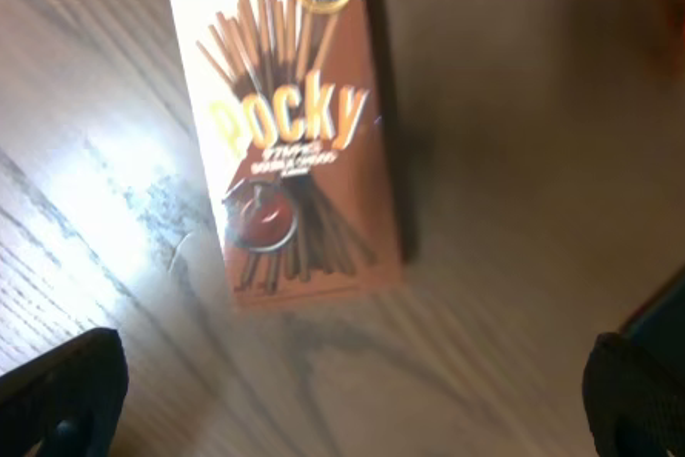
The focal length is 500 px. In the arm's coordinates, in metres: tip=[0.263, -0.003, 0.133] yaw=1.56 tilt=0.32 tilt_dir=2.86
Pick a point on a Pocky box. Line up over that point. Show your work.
Pocky box: at (267, 0)
Where the gripper would land: (325, 220)
Offset right in the image ≈ -0.023 m
Offset up in the image ≈ 0.089 m
Image right, in the arm's axes = (cos(yaw), sin(yaw)) = (cos(1.56), sin(1.56)) = (0.011, 1.000)
Image up, in the arm's axes = (-sin(yaw), cos(yaw)) = (-1.000, 0.011)
Move = offset right × image right + offset up × image up = -0.023 × (0.011, 1.000) + 0.089 × (-1.000, 0.011) = (-0.089, -0.022) m
New position = tip + move = (0.263, -0.003) + (-0.089, -0.022) = (0.174, -0.025) m
Length of the move = √((-0.089)² + (-0.022)²) = 0.092 m
Lined up before the move (within 0.02 m)? 0.092 ≥ 0.02, so no
